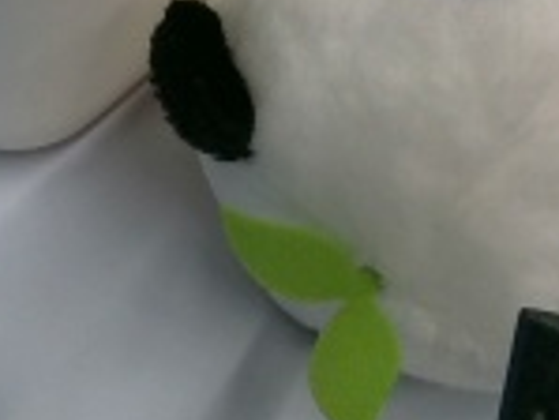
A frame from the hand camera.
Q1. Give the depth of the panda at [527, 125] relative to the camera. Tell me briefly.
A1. Its depth is about 16 cm.

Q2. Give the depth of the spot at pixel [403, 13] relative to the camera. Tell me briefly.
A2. Its depth is about 17 cm.

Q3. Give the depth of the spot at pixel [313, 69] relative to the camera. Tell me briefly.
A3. Its depth is about 17 cm.

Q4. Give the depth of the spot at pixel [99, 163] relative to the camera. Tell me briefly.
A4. Its depth is about 24 cm.

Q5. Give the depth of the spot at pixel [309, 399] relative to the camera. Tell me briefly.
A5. Its depth is about 22 cm.

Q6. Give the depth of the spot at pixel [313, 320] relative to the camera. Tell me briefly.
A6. Its depth is about 20 cm.

